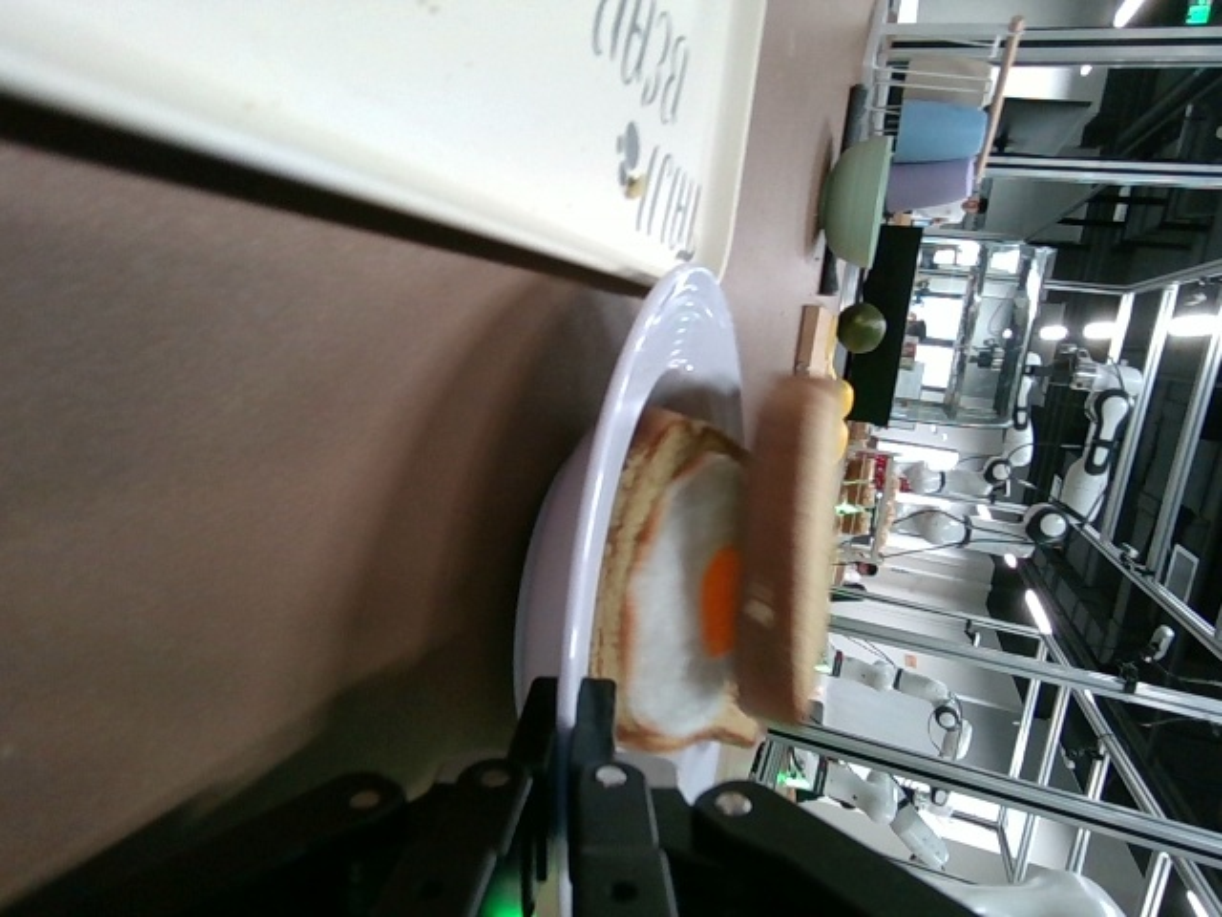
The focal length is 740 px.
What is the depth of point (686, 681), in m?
0.218
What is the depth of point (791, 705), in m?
0.213
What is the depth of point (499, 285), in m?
0.166
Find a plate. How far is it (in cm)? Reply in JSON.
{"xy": [676, 363], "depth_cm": 21.8}
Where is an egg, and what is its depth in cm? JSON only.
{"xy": [684, 581], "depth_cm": 21.3}
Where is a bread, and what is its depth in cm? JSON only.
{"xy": [676, 507], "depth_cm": 20.8}
